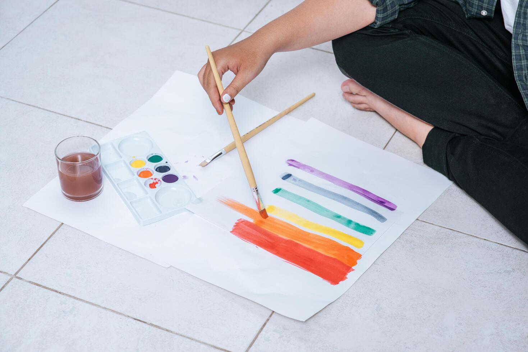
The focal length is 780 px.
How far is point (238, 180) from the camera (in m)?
1.18
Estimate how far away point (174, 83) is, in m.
1.37
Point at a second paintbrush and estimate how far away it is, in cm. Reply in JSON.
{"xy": [255, 131], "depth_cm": 125.9}
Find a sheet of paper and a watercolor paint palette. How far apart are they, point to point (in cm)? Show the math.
Sheet of paper: at (263, 258), depth ~ 108.1 cm
Watercolor paint palette: at (145, 177), depth ~ 117.8 cm
Difference across the image ~ 20.9 cm
Depth difference = 117.8 - 108.1 = 9.7 cm
Distance = sqrt(difference across the image**2 + depth difference**2) = sqrt(20.9**2 + 9.7**2) = 23.0 cm
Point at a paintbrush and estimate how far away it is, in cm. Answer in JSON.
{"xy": [238, 140], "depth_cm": 110.6}
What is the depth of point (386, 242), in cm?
111.9
